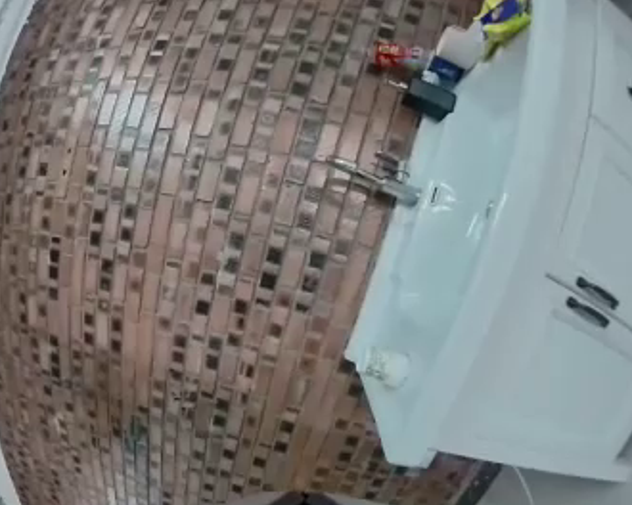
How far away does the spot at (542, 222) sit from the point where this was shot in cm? 38 centimeters
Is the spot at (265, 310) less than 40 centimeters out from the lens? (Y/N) N
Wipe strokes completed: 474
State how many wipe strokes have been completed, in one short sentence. 474 wipe strokes have been completed.
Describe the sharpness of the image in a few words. Slightly soft and blurry
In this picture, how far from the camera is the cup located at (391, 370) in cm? 51 centimeters
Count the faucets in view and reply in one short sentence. There is one faucet.
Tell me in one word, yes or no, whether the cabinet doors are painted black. No
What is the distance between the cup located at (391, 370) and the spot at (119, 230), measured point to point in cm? 90 centimeters
